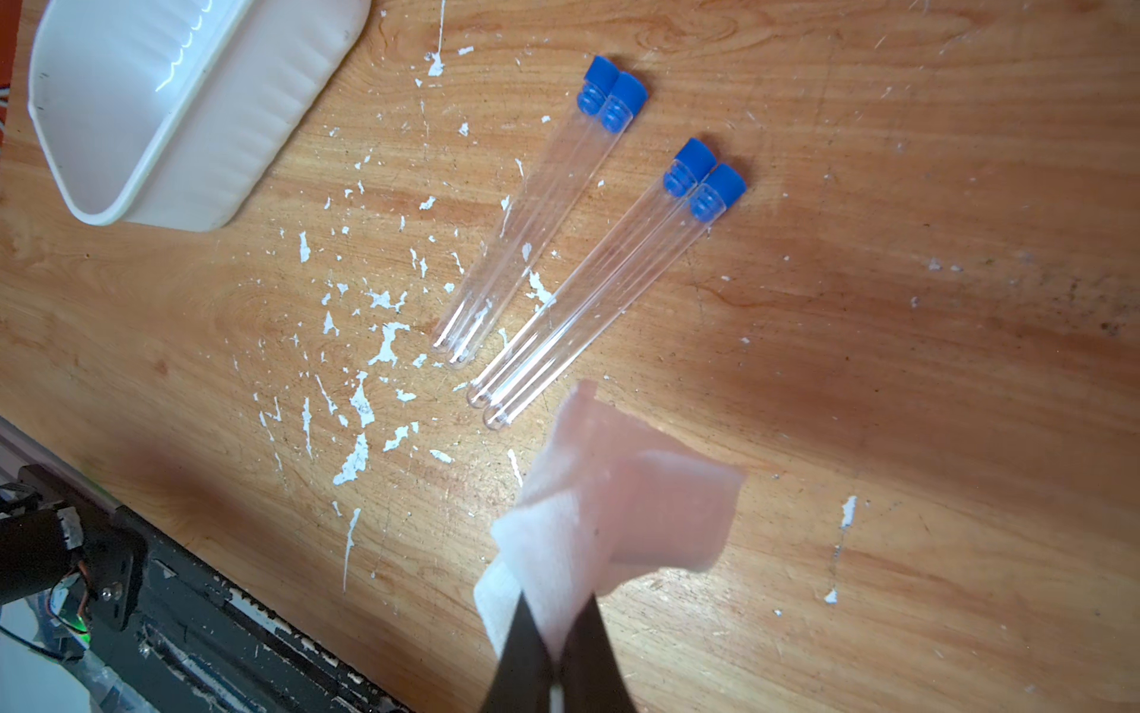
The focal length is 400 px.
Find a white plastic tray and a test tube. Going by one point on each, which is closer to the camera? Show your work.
White plastic tray: pixel (116, 72), depth ≈ 30.0 cm
Test tube: pixel (579, 144), depth ≈ 20.6 cm
Comparison: 20.6 < 30.0
Closer: test tube
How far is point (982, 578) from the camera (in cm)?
14.8
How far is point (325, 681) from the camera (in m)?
0.260
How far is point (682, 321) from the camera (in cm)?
18.7
